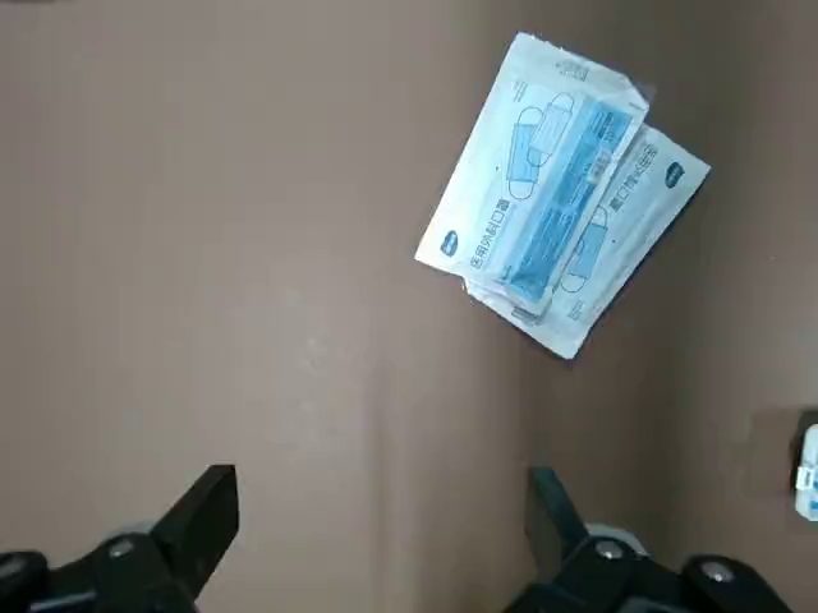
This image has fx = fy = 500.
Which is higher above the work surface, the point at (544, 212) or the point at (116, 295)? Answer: point at (544, 212)
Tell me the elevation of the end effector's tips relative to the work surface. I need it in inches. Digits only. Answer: 15.4
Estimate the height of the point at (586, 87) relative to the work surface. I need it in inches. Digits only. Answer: 0.6
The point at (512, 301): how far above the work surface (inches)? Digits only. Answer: 0.7
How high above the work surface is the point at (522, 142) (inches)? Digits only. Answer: 0.7
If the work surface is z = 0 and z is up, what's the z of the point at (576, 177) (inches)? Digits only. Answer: 1.0
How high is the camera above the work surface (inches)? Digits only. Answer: 21.1
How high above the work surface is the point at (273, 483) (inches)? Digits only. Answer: 0.0
